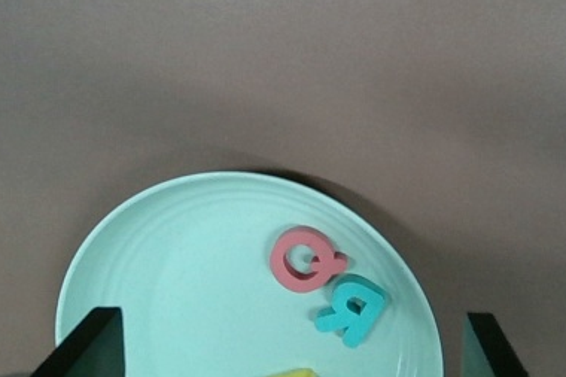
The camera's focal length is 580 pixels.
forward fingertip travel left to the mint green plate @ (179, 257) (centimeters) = 14
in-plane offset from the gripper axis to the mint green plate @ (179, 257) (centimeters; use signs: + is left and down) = (7, 2)
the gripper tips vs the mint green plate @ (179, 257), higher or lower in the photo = lower
